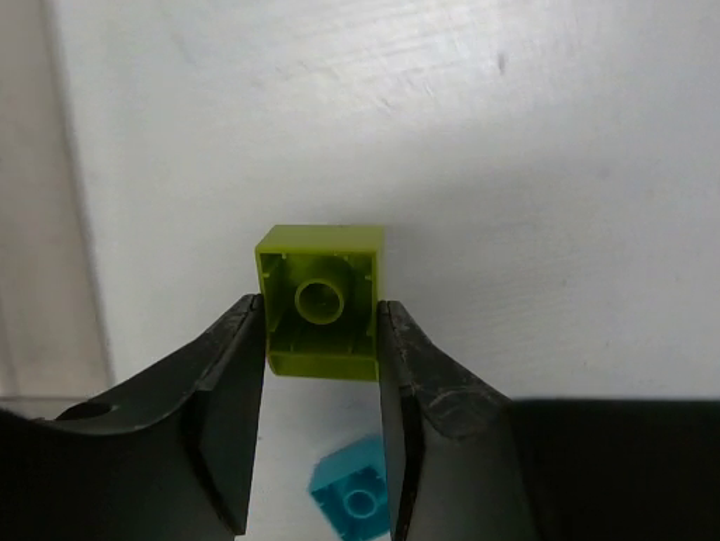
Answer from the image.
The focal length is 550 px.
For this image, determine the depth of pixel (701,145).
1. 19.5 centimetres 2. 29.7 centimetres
1
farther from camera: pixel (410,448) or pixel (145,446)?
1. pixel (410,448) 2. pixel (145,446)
1
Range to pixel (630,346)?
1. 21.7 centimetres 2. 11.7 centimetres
1
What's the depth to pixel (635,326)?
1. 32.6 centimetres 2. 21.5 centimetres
2
